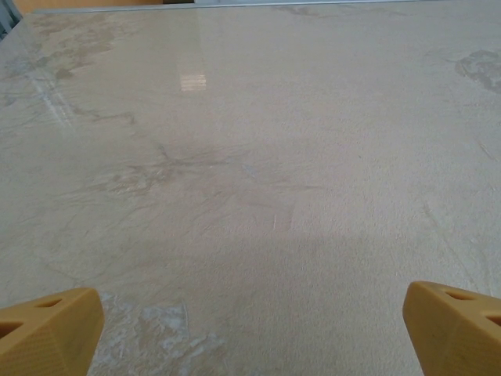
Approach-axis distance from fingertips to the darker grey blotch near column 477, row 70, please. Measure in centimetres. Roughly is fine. 22 cm.
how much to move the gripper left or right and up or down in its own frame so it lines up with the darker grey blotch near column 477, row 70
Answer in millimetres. Right 203 mm, then up 46 mm.
